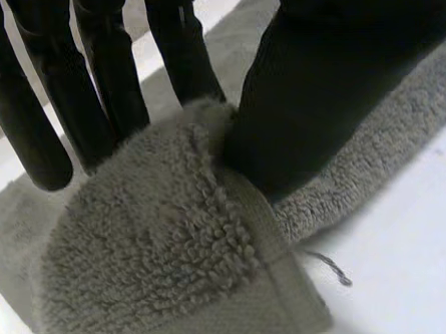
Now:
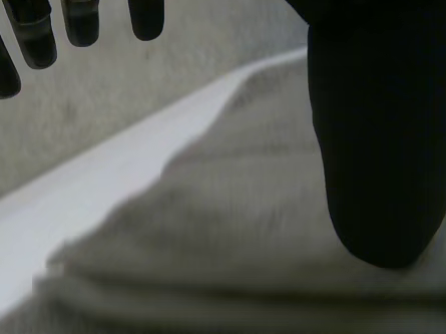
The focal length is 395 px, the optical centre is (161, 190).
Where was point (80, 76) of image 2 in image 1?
out of view
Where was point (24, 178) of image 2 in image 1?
[135, 33]
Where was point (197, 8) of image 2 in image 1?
out of view
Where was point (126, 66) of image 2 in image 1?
out of view
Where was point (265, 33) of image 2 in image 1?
out of view
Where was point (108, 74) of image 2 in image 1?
out of view
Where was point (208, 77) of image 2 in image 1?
out of view
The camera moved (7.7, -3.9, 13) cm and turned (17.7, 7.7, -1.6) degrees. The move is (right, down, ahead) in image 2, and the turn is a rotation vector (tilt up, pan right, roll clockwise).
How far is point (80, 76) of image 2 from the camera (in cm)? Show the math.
Same point in image 1: out of view, so can't triangulate
Estimated depth ≈ 67.9 cm
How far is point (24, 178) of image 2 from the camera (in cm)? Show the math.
Same point in image 1: (135, 33)
Lens distortion: small
Corrected for the turn = (135, 33) rotated by (-17.7, -7.7, 1.6) degrees = (87, 160)
Parallax in x = 87 − 24 = 63 px
Pixels from centre = 87 − 161 = -74 px
Depth = (focal length × move right − pixels from centre × move ahead) / parallax = (395 × 7.7 − (-74) × 13) / 63 = (3041.5 − (-962)) / 63 = 4003.5 / 63 = 63.5 cm
